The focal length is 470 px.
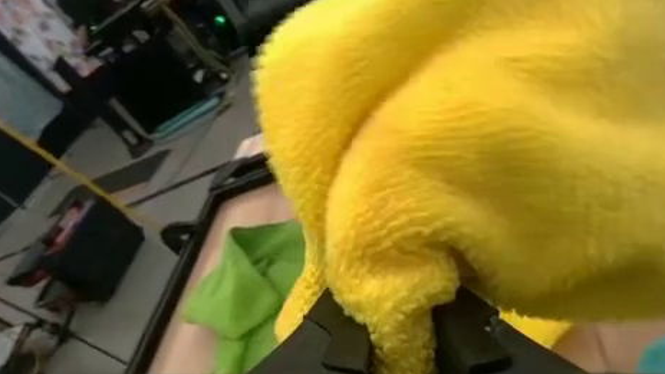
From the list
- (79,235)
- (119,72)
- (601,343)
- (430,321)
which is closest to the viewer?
(430,321)

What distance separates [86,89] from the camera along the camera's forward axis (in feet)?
13.953

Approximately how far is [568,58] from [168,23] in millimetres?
4790

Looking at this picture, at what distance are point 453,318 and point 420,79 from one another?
0.144ft

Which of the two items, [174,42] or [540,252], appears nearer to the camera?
[540,252]

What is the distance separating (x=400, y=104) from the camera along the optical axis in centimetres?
8.7

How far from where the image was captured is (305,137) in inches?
3.61

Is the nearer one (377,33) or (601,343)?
(377,33)

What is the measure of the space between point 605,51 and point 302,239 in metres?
0.514

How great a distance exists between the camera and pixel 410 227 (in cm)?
7.8

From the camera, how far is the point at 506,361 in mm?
59

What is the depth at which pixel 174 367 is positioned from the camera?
55.0cm

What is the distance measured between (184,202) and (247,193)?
8.144 ft

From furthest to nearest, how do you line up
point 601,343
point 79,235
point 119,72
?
point 119,72 > point 79,235 > point 601,343

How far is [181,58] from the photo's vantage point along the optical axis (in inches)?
167.60

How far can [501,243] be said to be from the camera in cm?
8.3

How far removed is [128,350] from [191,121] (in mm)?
2563

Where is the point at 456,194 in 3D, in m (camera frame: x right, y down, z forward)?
(0.022, 0.001, 0.081)

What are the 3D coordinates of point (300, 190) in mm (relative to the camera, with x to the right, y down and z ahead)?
(-6, 1, 93)

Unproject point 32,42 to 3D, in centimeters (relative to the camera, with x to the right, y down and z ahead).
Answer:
(-261.9, -125.7, 414.9)

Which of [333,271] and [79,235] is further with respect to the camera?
[79,235]

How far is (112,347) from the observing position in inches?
89.30

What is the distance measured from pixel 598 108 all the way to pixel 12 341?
284.9 centimetres
